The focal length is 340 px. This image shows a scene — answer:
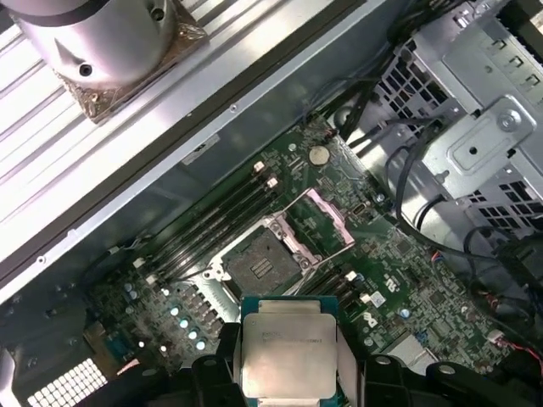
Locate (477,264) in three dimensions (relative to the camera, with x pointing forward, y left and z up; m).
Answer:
(0.323, -0.201, -0.056)

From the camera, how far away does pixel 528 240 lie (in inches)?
10.58

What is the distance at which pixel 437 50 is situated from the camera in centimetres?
26.2

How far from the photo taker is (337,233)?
0.333 m

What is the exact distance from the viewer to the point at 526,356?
0.304 metres

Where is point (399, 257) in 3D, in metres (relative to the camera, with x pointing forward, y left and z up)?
(0.330, -0.127, -0.049)

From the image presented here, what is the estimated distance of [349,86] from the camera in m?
0.356

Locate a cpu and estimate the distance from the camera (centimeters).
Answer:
[288, 356], 15.2 centimeters

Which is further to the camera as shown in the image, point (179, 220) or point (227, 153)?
point (179, 220)

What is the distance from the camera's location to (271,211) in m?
0.335

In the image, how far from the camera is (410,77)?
0.948 feet

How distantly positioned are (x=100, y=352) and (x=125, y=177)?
204 millimetres

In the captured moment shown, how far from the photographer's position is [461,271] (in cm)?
33.8

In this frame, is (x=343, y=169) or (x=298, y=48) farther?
(x=343, y=169)

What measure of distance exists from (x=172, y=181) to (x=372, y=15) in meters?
0.172

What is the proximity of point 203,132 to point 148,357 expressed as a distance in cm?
24.2

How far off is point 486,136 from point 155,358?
1.146 feet

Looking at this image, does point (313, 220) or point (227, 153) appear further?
point (313, 220)
